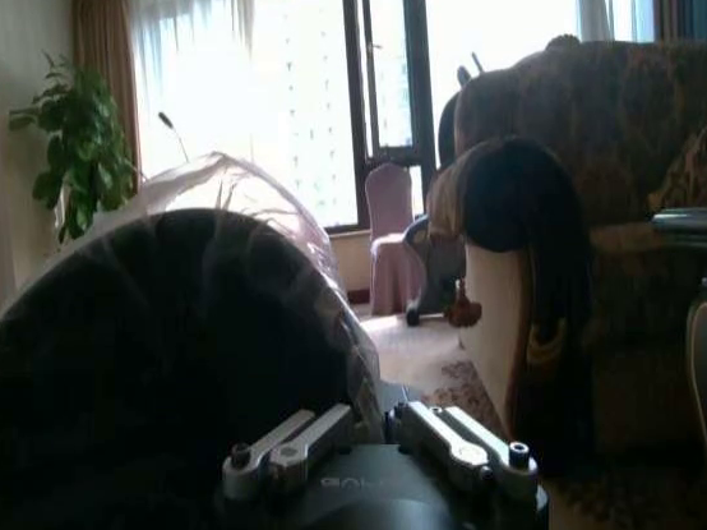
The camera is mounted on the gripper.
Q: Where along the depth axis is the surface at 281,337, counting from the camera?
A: 21.2 cm
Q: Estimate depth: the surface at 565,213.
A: 101.5 cm
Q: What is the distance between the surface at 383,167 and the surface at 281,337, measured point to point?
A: 342.6 cm
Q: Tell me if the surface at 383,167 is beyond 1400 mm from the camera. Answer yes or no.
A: yes
